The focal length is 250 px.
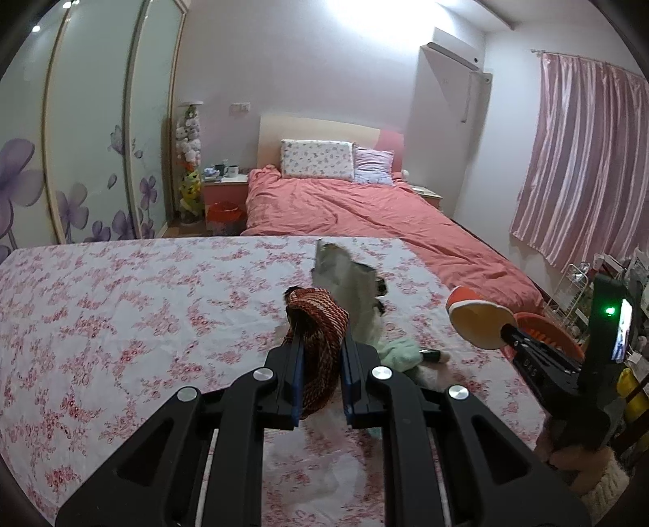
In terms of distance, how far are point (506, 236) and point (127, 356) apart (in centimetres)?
316.2

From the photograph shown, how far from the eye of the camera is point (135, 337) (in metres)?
0.240

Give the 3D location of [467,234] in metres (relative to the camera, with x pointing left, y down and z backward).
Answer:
(-0.987, -0.211, -1.515)

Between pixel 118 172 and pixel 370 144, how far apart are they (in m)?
2.224

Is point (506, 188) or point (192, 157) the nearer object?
point (192, 157)

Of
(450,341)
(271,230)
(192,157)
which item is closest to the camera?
(450,341)

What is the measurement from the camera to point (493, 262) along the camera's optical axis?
1171 millimetres

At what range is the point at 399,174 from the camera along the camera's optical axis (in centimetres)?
243.6

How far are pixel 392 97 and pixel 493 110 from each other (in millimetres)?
1426

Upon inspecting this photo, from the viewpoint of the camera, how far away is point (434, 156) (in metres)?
2.605

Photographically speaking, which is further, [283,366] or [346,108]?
[346,108]

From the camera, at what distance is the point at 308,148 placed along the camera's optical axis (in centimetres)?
206.8

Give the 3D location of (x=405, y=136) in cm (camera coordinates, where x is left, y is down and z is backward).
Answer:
(-91.0, -142.2, -240.8)

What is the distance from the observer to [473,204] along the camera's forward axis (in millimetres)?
2772

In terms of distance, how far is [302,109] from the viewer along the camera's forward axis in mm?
2051

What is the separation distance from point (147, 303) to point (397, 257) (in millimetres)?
472

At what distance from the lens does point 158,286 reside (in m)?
0.329
